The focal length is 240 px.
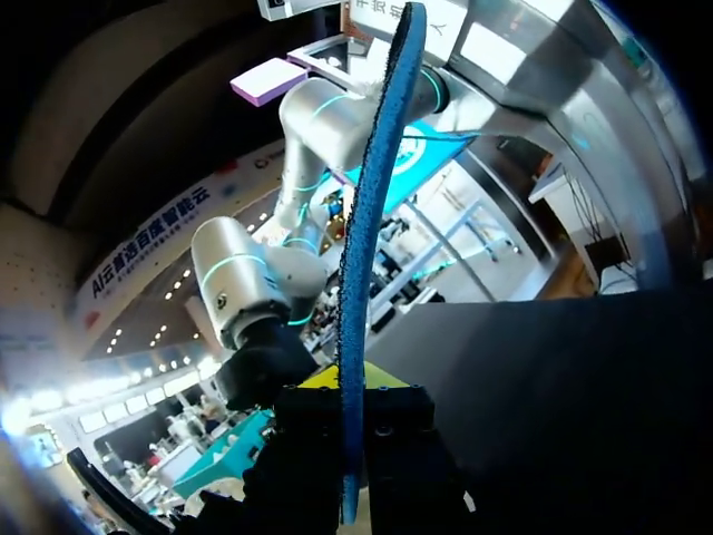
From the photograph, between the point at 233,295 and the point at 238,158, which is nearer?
the point at 233,295

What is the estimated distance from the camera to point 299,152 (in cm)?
39.1

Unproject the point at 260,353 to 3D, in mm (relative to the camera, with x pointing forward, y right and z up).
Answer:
(165, -73, -62)

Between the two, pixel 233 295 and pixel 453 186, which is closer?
pixel 233 295

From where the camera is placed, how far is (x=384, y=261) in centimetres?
332.7

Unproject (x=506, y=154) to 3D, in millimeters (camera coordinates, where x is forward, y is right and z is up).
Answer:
(1393, 1186, 928)

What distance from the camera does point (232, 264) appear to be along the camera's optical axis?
25.1 centimetres

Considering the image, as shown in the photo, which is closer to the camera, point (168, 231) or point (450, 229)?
point (450, 229)

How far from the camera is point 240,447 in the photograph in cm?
38.7

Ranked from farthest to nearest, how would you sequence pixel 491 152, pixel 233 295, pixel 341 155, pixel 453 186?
1. pixel 453 186
2. pixel 491 152
3. pixel 341 155
4. pixel 233 295

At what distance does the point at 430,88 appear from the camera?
1.109ft

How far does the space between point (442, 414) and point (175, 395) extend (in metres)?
6.466

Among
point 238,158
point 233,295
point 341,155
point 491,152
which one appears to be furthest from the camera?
point 238,158

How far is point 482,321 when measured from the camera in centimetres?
41.5

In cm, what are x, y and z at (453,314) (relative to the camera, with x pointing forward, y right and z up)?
(56.8, 25.7, -10.8)

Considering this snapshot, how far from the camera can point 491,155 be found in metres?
1.424

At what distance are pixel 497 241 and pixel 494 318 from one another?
302.9cm

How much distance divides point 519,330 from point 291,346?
322 mm

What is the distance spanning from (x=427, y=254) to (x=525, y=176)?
1170 mm

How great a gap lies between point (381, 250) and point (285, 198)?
2828mm

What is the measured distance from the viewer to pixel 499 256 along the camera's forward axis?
2631mm

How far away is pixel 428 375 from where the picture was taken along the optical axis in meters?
0.416

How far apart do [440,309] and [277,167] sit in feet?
17.097
